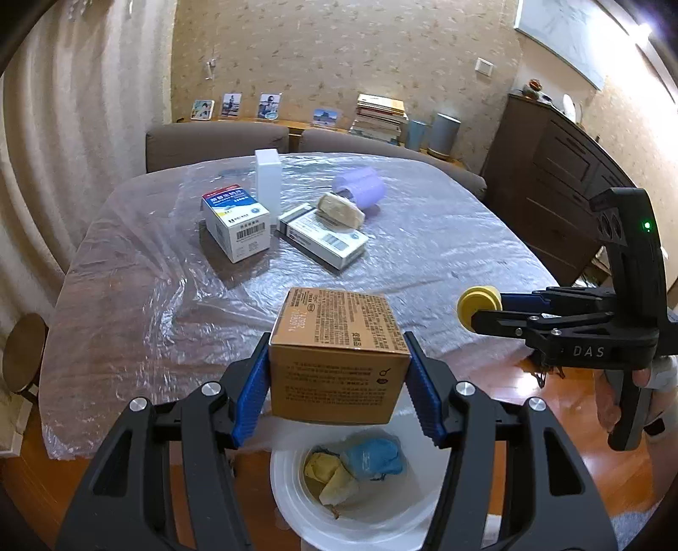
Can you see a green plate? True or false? false
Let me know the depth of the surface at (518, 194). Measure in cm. It's 87.2 centimeters away.
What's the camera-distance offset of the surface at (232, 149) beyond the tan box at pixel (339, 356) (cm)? 101.0 centimeters, approximately.
